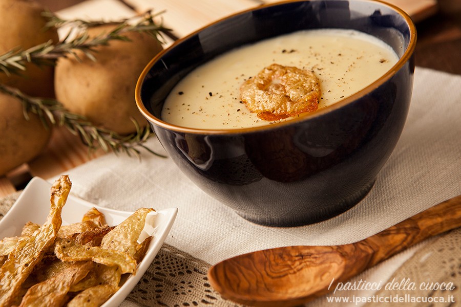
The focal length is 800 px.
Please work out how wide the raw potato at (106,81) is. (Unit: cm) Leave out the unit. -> 6.4
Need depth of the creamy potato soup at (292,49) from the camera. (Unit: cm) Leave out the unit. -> 42.6
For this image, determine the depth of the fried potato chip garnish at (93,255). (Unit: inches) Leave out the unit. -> 14.1
